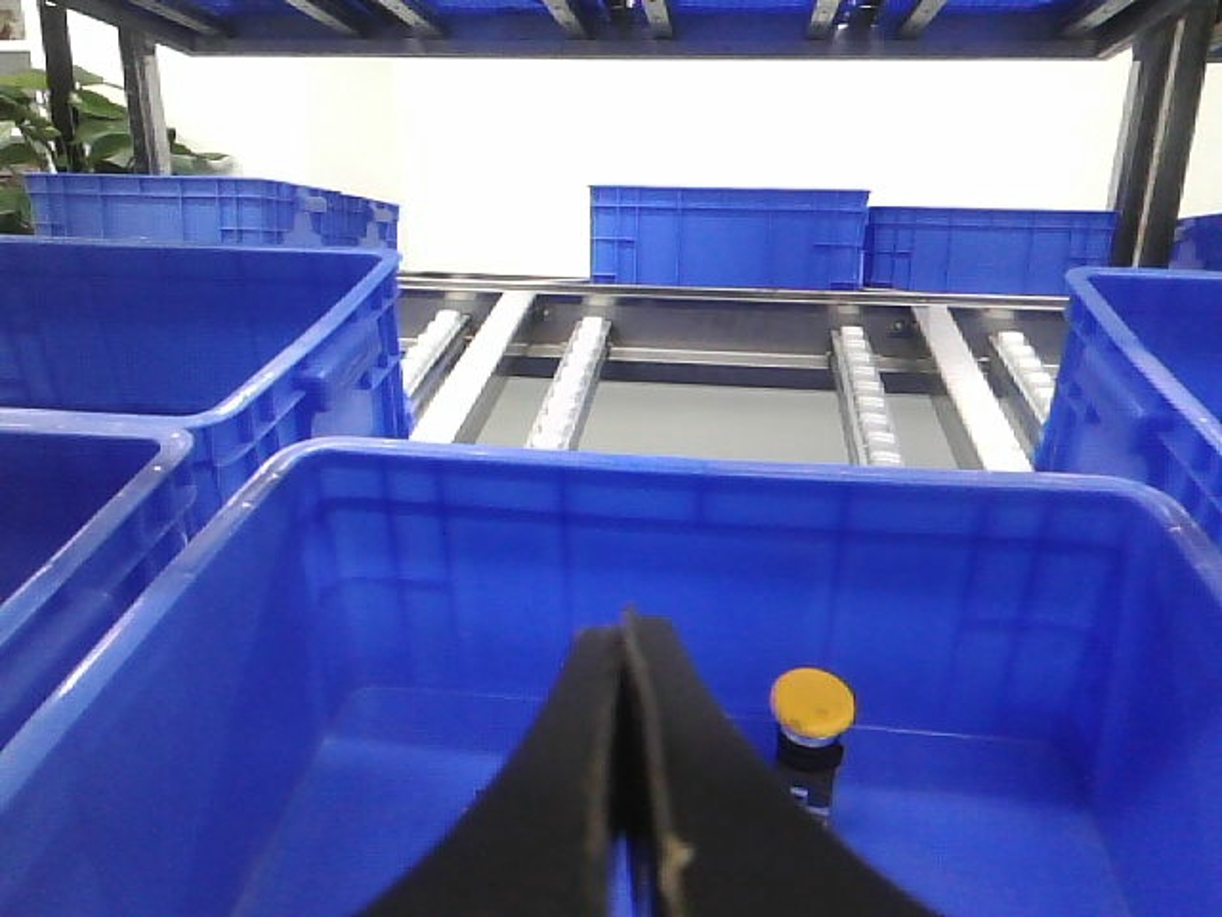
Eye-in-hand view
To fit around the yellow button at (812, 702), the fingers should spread 3.7 centimeters.
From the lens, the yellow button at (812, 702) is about 43.3 centimeters away.
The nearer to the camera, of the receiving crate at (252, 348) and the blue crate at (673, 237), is the receiving crate.
